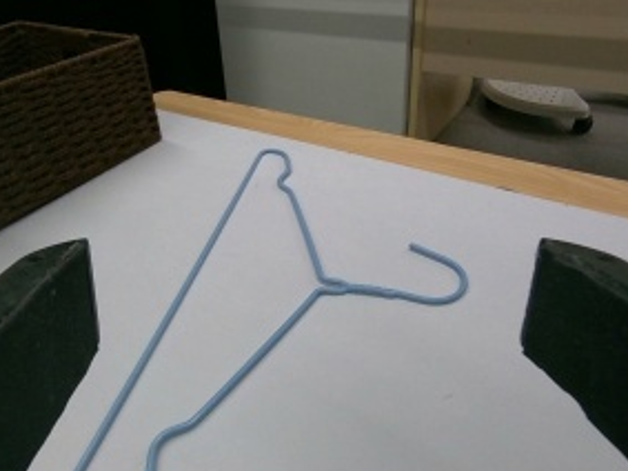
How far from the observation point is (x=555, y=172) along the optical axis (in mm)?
479

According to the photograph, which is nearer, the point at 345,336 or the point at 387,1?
the point at 345,336

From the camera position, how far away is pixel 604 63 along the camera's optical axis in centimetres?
124.2

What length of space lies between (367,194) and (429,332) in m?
0.164

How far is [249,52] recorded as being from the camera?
167.6cm

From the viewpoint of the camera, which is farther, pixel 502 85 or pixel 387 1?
pixel 502 85

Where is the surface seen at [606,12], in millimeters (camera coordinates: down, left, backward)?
(-521, -678, -1182)

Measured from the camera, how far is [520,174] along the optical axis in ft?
1.575

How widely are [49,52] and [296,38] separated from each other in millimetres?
1087

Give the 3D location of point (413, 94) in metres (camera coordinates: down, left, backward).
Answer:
(-0.433, -0.302, -1.510)

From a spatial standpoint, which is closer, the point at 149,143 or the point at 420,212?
the point at 420,212

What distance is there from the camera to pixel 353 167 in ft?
1.562

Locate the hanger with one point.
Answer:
(333, 287)

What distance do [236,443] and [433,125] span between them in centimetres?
160.2

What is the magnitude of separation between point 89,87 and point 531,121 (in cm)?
171.3

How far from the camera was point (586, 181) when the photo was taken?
464 millimetres

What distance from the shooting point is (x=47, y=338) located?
0.073 metres

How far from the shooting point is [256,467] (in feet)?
0.792
